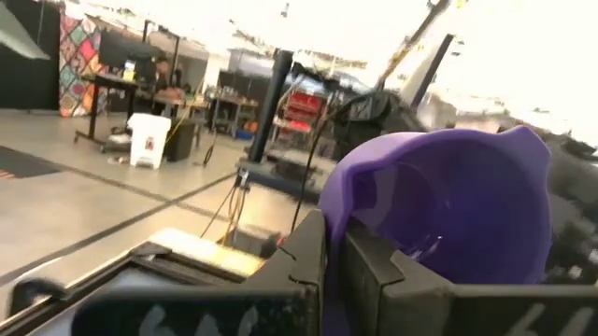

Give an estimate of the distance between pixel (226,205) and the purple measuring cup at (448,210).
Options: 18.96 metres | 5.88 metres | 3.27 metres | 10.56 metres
3.27 metres
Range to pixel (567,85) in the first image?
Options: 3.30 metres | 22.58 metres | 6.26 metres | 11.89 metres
3.30 metres
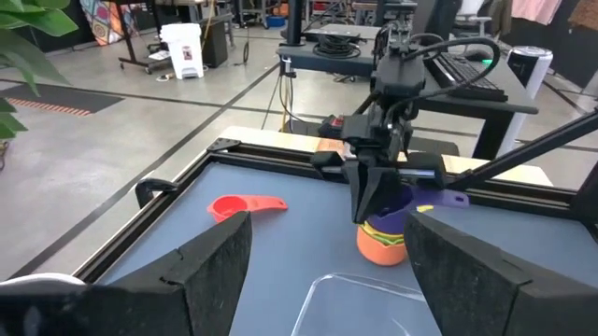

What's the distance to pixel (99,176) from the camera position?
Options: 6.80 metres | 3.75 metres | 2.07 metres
2.07 metres
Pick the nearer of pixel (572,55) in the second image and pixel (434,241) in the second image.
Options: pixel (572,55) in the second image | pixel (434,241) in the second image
pixel (434,241) in the second image
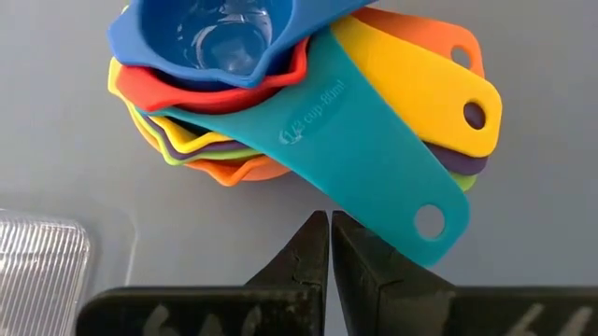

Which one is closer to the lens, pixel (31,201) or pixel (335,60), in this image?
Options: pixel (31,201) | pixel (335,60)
pixel (335,60)
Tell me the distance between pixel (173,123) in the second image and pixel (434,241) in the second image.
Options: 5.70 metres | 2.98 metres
2.98 metres
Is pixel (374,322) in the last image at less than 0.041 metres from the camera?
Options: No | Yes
No
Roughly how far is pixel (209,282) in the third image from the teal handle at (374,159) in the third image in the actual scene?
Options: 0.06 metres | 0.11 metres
0.11 metres
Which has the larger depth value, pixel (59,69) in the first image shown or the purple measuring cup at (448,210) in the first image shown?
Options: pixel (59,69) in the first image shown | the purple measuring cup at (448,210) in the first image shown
pixel (59,69) in the first image shown
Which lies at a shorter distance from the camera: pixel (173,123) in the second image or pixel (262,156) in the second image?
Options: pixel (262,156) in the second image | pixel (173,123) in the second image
pixel (262,156) in the second image
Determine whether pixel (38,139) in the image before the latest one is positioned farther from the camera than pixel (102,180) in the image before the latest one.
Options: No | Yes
Yes
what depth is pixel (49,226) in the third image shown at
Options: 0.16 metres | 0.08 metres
0.16 metres
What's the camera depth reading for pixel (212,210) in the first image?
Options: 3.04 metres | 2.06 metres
3.04 metres
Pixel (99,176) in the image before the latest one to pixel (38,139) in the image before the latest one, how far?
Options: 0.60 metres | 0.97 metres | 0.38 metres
0.97 metres
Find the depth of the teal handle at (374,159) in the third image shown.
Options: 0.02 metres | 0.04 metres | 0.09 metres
0.09 metres
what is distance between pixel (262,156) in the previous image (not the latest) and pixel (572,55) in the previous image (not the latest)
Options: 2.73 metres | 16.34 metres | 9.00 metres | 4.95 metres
4.95 metres
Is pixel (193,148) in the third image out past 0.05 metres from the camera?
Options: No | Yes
Yes
